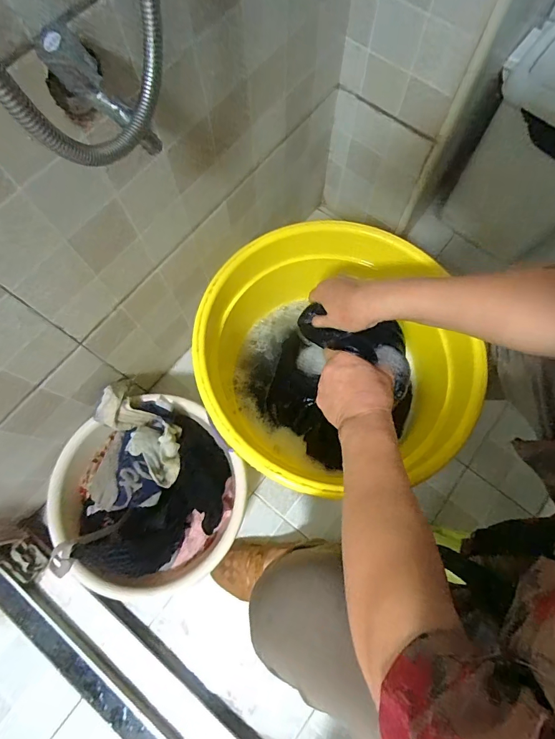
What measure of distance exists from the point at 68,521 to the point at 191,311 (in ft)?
1.328

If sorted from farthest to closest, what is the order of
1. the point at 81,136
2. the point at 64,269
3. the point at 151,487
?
the point at 151,487
the point at 64,269
the point at 81,136

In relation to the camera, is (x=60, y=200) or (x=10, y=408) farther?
(x=10, y=408)

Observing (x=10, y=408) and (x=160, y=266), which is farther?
(x=160, y=266)

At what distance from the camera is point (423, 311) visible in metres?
0.395

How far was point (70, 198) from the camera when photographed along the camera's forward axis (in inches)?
15.08

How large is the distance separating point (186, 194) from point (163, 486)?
45.3 cm

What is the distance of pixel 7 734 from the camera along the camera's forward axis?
23.97 inches

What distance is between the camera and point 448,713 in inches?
7.22

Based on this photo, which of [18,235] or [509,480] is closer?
[18,235]

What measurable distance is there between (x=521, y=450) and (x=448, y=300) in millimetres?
190

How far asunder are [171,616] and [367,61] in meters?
0.954

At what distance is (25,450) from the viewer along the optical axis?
22.60 inches

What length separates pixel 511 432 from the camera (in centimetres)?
76.3

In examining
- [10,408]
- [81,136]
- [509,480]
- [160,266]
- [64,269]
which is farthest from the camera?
[509,480]

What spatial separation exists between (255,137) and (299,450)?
1.536 ft

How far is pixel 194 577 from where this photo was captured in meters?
0.604

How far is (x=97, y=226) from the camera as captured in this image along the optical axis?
43.6 cm

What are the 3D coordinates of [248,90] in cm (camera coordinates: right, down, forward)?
(-3.7, -35.4, 50.0)

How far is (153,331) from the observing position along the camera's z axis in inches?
26.42

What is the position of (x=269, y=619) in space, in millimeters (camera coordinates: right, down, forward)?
(-6, 200, 316)

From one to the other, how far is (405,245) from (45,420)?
569mm

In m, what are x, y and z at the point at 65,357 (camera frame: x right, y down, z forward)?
(-0.285, -0.016, 0.529)
